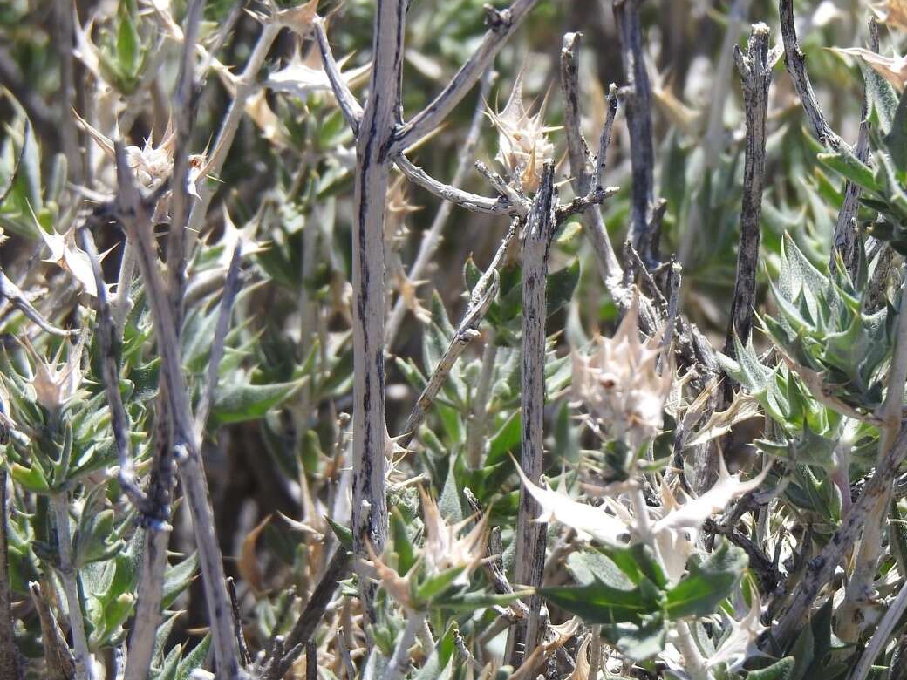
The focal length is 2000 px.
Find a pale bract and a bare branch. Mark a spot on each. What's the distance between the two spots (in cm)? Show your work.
Pale bract: at (644, 526), depth ≈ 42.7 cm
Bare branch: at (531, 411), depth ≈ 48.3 cm
Gap across the image ≈ 3.5 cm
Depth gap = 48.3 - 42.7 = 5.6 cm
Straight-line distance = √(gap across the image² + depth gap²) = √(3.5² + 5.6²) = 6.6 cm
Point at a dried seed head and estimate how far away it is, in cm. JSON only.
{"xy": [623, 383], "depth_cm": 41.2}
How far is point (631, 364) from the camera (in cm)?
41.4
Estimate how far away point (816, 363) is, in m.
0.46
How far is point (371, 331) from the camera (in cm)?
45.8
